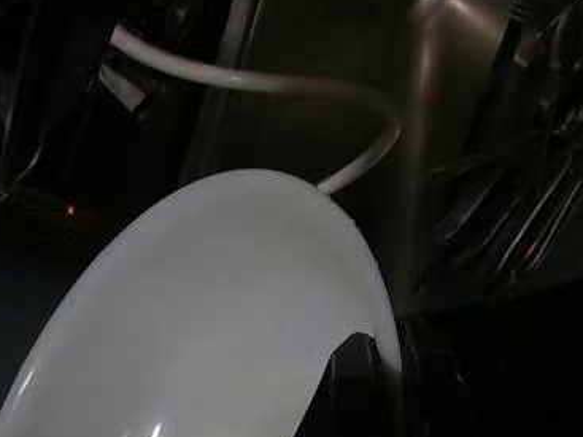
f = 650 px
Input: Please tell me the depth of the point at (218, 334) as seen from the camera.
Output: approximately 16.7 cm
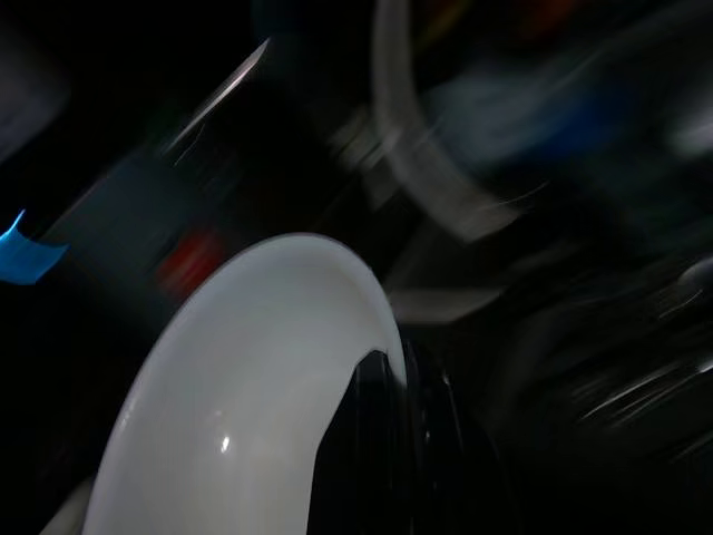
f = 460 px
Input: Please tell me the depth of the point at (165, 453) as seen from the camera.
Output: approximately 17.1 cm
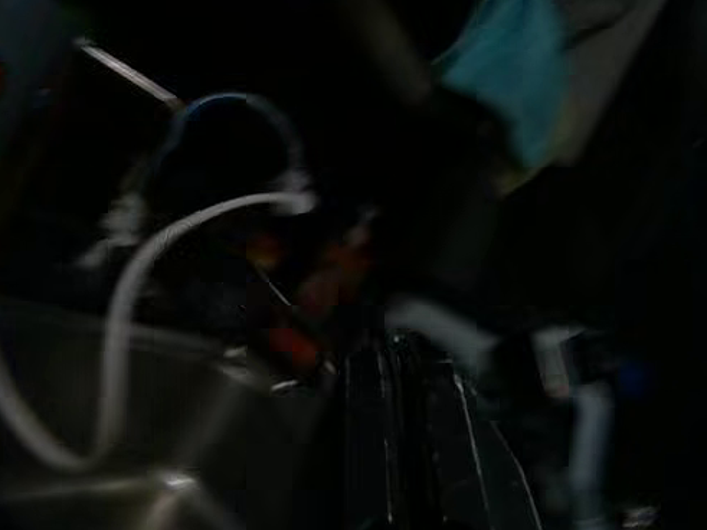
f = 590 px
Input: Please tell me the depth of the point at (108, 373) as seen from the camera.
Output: approximately 46.8 cm
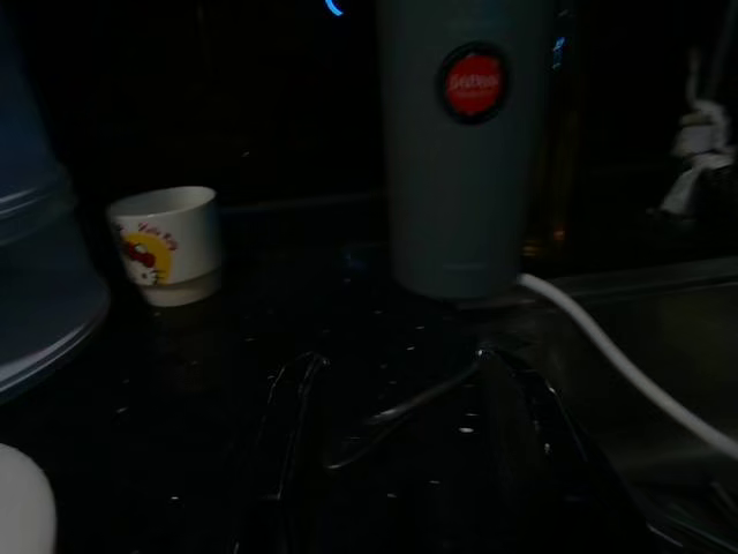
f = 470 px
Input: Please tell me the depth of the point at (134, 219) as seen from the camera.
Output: approximately 34.3 cm
